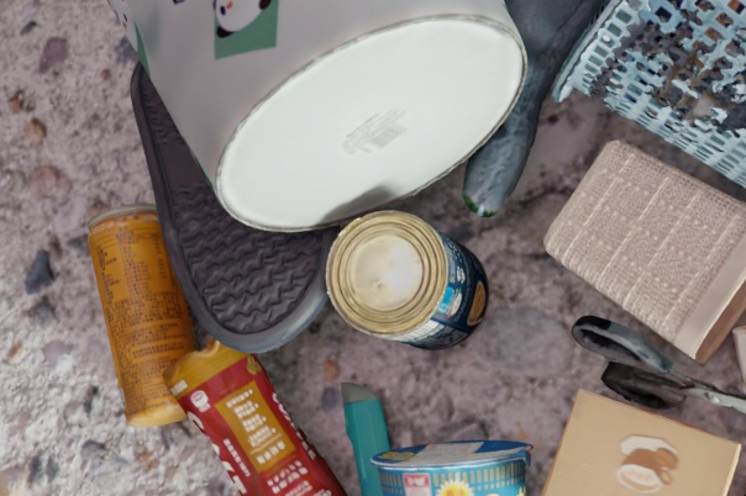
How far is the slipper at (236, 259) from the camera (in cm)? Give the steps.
Edges: (137, 67), (279, 347)
Actual size across the line of sight ~ 21.2 cm
Apparent size = sqrt((279 - 137)**2 + (347 - 67)**2) = 314 px
Focal length ~ 1130 px
Depth = focal length * actual size / apparent size = 1130 * 21.2 / 314 = 76.3 cm
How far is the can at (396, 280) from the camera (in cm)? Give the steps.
Edges: (324, 277), (487, 278)
Actual size across the line of sight ~ 10.0 cm
Apparent size = sqrt((487 - 324)**2 + (278 - 277)**2) = 163 px
Depth = focal length * actual size / apparent size = 1130 * 10.0 / 163 = 69.3 cm
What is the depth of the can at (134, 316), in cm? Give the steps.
Edges: (124, 207), (171, 423)
Actual size across the line of sight ~ 15.1 cm
Apparent size = sqrt((171 - 124)**2 + (423 - 207)**2) = 221 px
Depth = focal length * actual size / apparent size = 1130 * 15.1 / 221 = 77.2 cm
